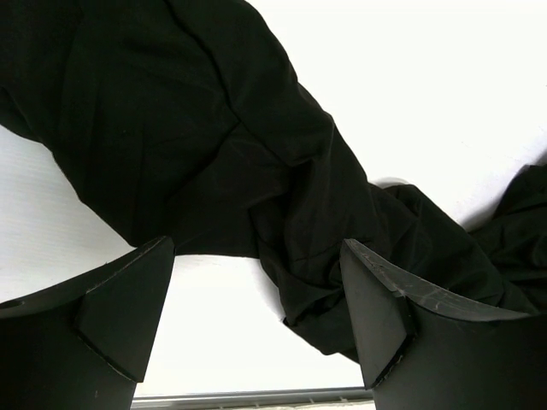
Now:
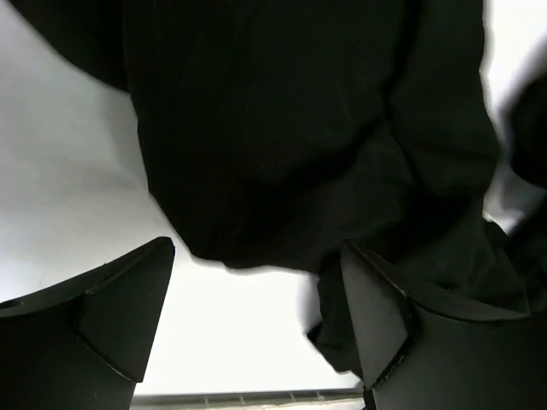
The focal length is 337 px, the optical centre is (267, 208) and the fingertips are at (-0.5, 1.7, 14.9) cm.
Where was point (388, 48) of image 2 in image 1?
[212, 78]
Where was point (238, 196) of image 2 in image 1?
[146, 195]
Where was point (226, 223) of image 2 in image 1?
[142, 214]
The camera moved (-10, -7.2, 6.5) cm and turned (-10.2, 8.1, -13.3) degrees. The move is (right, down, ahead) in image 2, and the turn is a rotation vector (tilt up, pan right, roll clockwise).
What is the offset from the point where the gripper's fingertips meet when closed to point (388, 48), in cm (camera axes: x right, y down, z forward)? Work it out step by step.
In image 1: (212, 78)
Lens distortion: small
Without the rotation = (212, 78) rotated by (10.2, -8.1, 13.3) degrees = (198, -18)
Shift in x = 198 - 388 = -190 px
Pixels from centre = 198 - 267 = -69 px
Depth = (focal length * move right - pixels from centre * move ahead) / shift = (337 * (-10) - (-69) * 6.5) / (-190) = (-3370 - (-448.5)) / (-190) = -2921.5 / (-190) = 15.4 cm
Right of the camera = (x - centre x) * depth / focal length = (388 - 267) * 15.4 / 337 = 5.5 cm
Down from the camera = (y - centre y) * depth / focal length = (48 - 208) * 15.4 / 337 = -7.3 cm
From the fingertips = (right, down, depth) - fingertips = (5.5, -7.3, 15.4) - (-0.5, 1.7, 14.9) = (6.0, -9.0, 0.5) cm
Between the fingers? no
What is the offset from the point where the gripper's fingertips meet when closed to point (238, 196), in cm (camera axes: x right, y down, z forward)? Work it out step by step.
In image 1: (146, 195)
Lens distortion: small
Without the rotation = (146, 195) rotated by (10.2, -8.1, 13.3) degrees = (99, 95)
Shift in x = 99 - 238 = -139 px
Pixels from centre = 99 - 267 = -168 px
Depth = (focal length * move right - pixels from centre * move ahead) / shift = (337 * (-10) - (-168) * 6.5) / (-139) = (-3370 - (-1092)) / (-139) = -2278 / (-139) = 16.4 cm
Right of the camera = (x - centre x) * depth / focal length = (238 - 267) * 16.4 / 337 = -1.4 cm
Down from the camera = (y - centre y) * depth / focal length = (196 - 208) * 16.4 / 337 = -0.6 cm
From the fingertips = (right, down, depth) - fingertips = (-1.4, -0.6, 16.4) - (-0.5, 1.7, 14.9) = (-0.9, -2.3, 1.5) cm
Between the fingers? no
